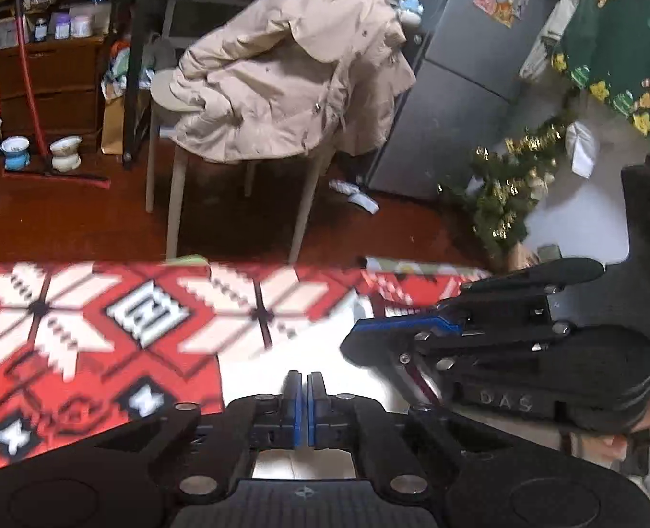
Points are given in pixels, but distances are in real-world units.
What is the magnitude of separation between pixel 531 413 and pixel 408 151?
54.93 inches

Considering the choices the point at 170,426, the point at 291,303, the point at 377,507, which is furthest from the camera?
the point at 291,303

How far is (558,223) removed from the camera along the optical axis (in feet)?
3.91

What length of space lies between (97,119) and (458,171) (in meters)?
1.49

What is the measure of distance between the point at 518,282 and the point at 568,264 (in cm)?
3.6

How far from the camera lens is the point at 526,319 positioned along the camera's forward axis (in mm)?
152

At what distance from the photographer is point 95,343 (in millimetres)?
148

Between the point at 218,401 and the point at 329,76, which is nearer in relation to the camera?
the point at 218,401

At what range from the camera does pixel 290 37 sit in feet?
2.02

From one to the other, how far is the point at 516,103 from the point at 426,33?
0.52 meters

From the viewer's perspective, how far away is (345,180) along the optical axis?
58.55 inches

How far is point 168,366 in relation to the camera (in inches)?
6.11

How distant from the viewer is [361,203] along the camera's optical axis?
1.38 metres

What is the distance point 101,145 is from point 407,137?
1.20 metres

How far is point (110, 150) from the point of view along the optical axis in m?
1.16

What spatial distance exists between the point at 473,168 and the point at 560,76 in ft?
1.81

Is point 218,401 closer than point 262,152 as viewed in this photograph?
Yes

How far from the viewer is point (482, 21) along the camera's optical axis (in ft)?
3.27

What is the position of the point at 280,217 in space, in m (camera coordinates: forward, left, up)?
(1.174, 0.145, 0.157)

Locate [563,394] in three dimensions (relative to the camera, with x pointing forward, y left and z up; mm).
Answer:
(94, -81, -41)

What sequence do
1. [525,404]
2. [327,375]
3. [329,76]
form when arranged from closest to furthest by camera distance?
[525,404] → [327,375] → [329,76]

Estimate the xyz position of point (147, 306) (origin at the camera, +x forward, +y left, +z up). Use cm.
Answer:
(17.6, 9.6, -2.2)

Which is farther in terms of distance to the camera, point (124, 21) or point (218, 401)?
point (124, 21)
